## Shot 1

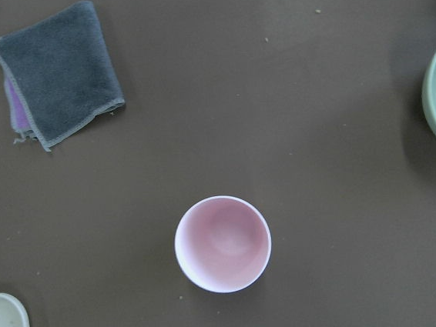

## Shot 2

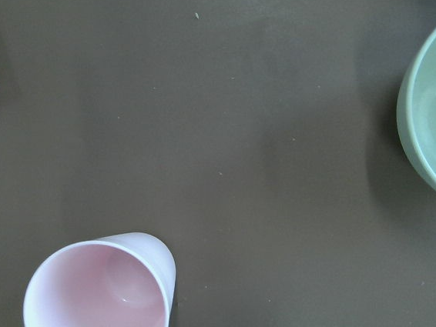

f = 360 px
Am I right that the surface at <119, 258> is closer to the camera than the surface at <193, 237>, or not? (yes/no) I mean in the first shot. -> no
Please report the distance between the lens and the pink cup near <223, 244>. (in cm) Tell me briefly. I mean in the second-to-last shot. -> It's roughly 36.3 centimetres from the lens.
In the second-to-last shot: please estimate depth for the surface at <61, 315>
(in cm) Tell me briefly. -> Close to 39.1 centimetres.
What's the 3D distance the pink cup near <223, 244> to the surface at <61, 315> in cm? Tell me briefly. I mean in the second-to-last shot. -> Estimated: 20.0 centimetres.
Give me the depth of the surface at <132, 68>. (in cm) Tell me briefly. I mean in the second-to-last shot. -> The depth is 38.5 centimetres.
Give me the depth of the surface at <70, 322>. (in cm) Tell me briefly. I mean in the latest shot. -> Looks like 21.3 centimetres.
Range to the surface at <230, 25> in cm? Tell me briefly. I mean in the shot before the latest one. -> About 37.0 centimetres from the camera.
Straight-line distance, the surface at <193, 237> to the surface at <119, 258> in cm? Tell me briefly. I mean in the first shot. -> About 11.0 centimetres, straight-line.
